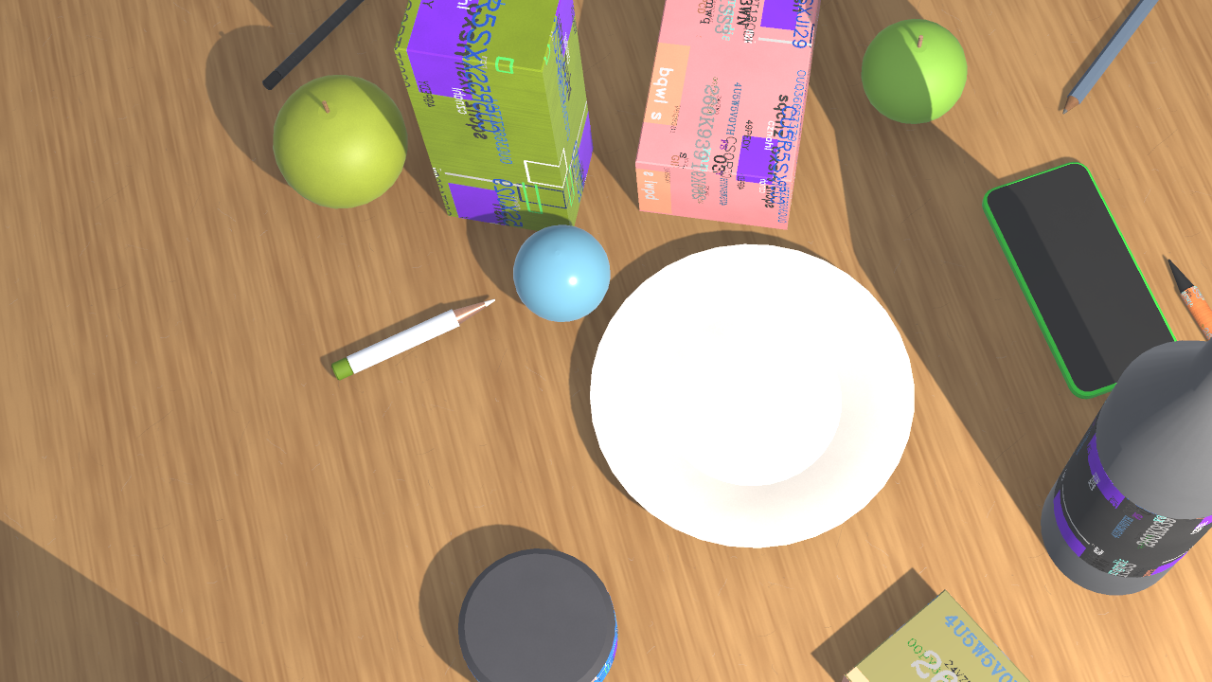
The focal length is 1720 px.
The photo places the box near (x=500, y=106) at a depth of 90.7 cm.
Looking through the camera, the can near (x=538, y=620) is about 92.0 cm away.
The straight-line distance between the can near (x=538, y=620) and the box near (x=500, y=106) is 27.5 cm.
The depth at the ball near (x=561, y=273) is 97.5 cm.
The distance of the ball near (x=561, y=273) from the plate near (x=752, y=396) is about 13.2 cm.
